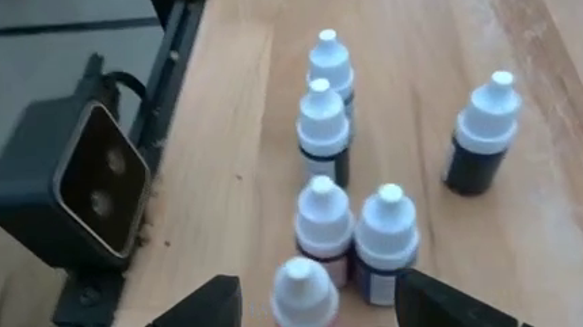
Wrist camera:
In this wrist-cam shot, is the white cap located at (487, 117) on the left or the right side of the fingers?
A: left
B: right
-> B
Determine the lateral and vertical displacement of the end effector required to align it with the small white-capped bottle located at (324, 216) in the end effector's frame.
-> Right 0.2 centimetres, up 1.2 centimetres.
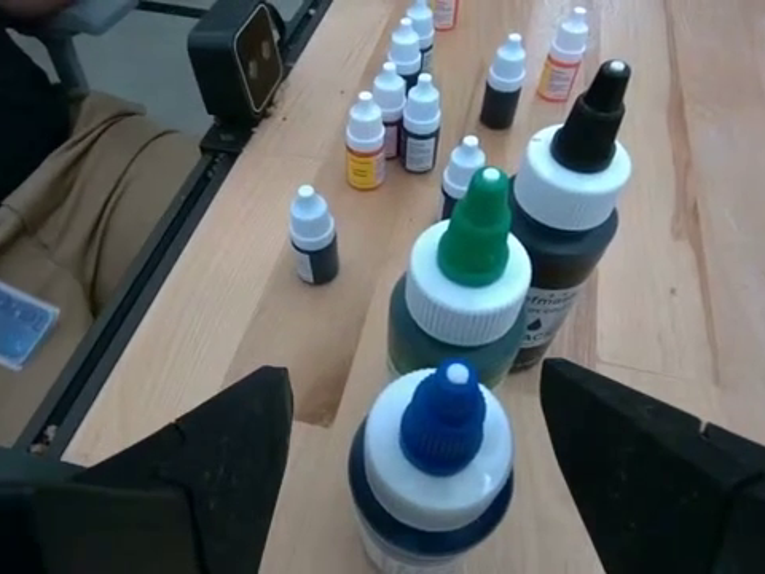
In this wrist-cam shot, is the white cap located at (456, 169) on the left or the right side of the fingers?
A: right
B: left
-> A
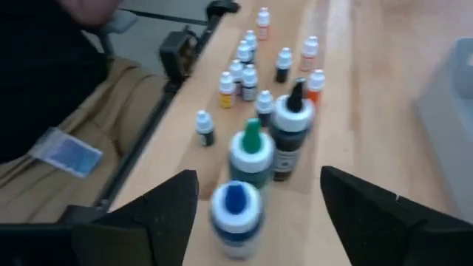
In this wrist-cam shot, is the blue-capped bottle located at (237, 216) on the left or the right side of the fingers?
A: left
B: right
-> A
